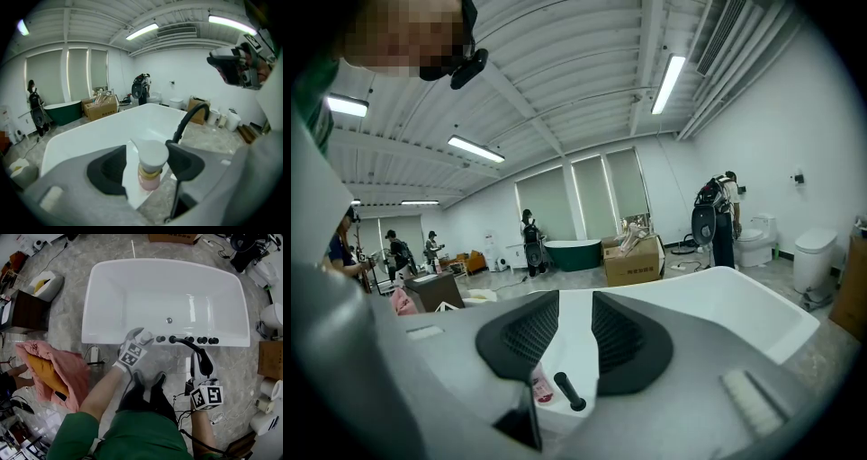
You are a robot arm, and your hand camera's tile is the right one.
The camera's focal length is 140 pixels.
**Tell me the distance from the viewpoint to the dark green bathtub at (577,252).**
275 cm.

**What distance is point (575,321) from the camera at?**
61 cm.

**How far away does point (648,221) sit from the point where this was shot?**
306 cm.

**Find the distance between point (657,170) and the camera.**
286 cm.

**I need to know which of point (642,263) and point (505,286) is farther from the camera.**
Point (505,286).

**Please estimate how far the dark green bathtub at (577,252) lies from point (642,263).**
138 cm.

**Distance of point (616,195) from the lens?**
323 cm.

